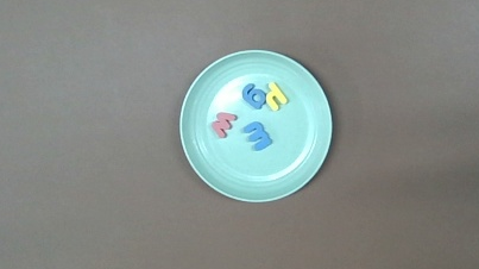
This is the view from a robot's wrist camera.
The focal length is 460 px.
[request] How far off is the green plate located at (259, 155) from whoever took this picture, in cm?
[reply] About 62.6 centimeters.
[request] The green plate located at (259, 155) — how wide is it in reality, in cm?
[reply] About 19.9 centimeters.
